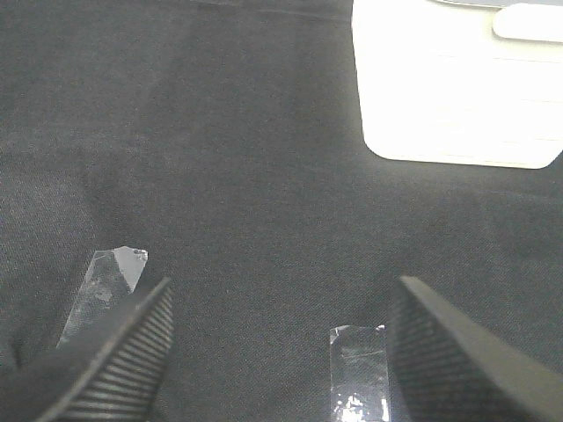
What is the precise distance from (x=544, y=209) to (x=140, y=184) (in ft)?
1.35

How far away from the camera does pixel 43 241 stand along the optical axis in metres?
0.40

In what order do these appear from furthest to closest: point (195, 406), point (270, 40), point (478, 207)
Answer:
point (270, 40) > point (478, 207) > point (195, 406)

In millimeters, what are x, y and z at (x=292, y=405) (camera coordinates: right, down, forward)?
(8, 154, 325)

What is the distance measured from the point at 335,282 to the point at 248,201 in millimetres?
120

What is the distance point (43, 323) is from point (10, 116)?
0.890ft

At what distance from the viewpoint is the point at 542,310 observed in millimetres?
381

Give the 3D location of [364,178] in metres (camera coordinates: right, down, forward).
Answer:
(0.089, -0.019, 0.469)

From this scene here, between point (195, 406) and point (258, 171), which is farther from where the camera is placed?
point (258, 171)

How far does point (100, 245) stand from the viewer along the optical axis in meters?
0.40

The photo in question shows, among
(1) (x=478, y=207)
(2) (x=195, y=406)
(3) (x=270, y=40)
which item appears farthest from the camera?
(3) (x=270, y=40)

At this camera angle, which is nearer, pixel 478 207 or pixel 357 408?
pixel 357 408

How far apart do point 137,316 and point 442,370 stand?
2.56 inches

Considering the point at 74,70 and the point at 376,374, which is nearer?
the point at 376,374

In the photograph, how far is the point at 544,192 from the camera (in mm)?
466

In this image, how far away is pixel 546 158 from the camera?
47.2 centimetres

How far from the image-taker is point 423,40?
36.4 centimetres

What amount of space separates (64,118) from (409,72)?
38.0 cm

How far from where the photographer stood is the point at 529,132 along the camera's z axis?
0.44 m

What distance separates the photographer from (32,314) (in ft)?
1.18

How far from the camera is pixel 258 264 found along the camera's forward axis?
39.8cm

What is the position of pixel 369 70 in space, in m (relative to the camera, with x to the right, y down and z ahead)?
(0.093, -0.132, 0.464)

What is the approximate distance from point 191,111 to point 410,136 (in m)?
0.25
